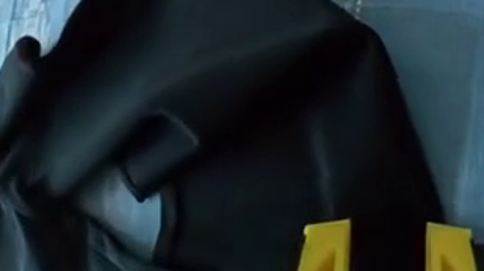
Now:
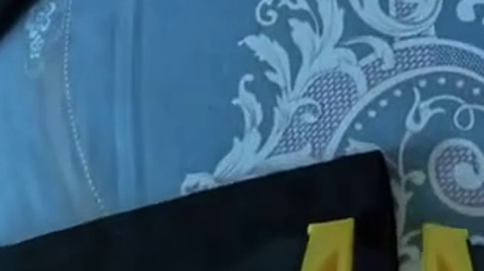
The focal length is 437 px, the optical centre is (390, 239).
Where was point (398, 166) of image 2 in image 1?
out of view
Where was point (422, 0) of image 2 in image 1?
out of view
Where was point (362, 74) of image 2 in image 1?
out of view
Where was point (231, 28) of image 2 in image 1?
out of view
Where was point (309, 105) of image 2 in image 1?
out of view
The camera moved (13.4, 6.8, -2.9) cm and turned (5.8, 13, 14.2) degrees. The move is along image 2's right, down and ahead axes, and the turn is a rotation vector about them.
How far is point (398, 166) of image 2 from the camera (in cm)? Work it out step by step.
In image 1: out of view, so can't triangulate
Estimated depth: about 19.3 cm
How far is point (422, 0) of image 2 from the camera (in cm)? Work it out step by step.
In image 1: out of view, so can't triangulate
Estimated depth: about 18.8 cm
